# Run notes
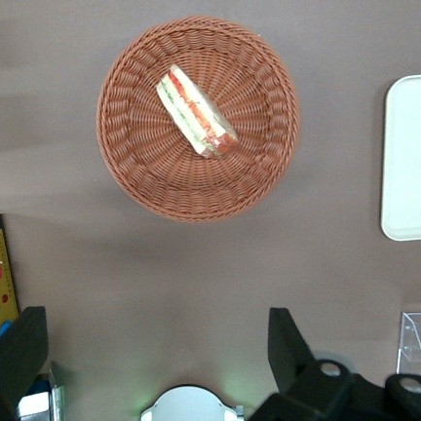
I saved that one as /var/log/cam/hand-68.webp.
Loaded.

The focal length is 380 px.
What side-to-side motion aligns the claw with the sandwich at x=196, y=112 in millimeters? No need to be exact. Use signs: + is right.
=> +24
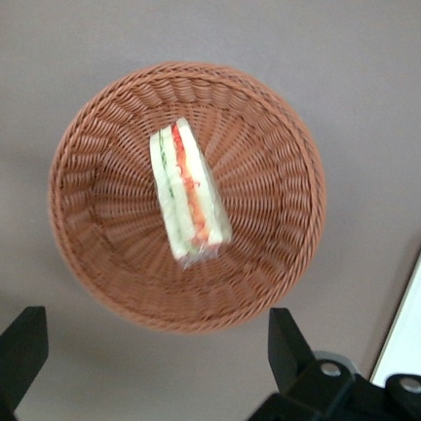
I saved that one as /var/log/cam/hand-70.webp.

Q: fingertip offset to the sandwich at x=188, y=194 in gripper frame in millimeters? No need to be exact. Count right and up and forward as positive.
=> (+13, +19, +191)
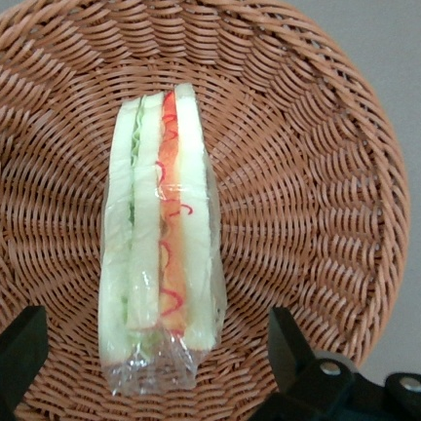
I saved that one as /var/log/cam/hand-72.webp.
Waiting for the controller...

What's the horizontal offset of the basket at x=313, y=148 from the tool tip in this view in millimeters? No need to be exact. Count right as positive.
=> +93
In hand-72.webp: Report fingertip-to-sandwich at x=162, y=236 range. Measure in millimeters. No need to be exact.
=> 34
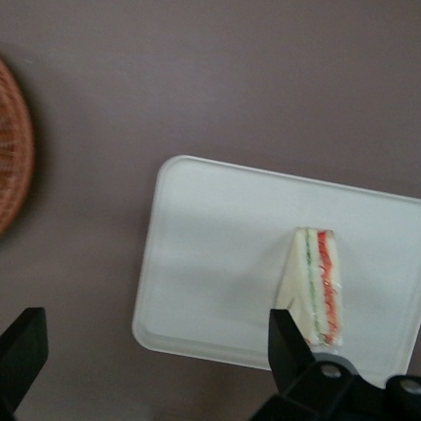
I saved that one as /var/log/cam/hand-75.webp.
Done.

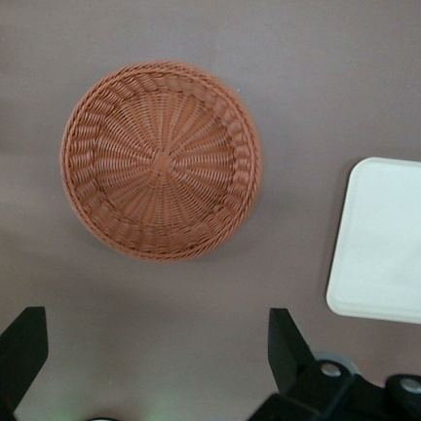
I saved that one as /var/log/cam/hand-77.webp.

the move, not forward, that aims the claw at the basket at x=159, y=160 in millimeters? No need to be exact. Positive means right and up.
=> (-31, +30)
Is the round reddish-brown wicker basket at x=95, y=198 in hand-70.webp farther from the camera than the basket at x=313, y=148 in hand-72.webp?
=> yes
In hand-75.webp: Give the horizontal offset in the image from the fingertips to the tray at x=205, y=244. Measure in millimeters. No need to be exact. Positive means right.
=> +37
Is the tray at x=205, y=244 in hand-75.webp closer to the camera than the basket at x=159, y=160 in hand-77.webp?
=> yes
